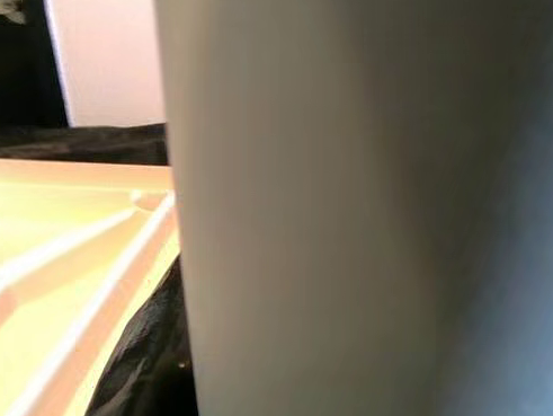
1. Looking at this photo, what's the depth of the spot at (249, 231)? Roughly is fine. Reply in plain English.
Seen from the camera, the spot at (249, 231) lies at a depth of 6 centimeters.
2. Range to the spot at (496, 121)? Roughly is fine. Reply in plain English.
Seen from the camera, the spot at (496, 121) lies at a depth of 5 centimeters.
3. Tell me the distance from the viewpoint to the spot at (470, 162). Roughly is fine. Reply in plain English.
Relative to the camera, the spot at (470, 162) sits at a depth of 5 centimeters.
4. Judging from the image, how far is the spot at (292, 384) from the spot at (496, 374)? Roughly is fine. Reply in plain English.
A string stretched from the spot at (292, 384) to the spot at (496, 374) would measure 3 centimeters.
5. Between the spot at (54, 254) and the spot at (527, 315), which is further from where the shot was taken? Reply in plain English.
Of the spot at (527, 315) and the spot at (54, 254), the one sitting further away is the spot at (54, 254).
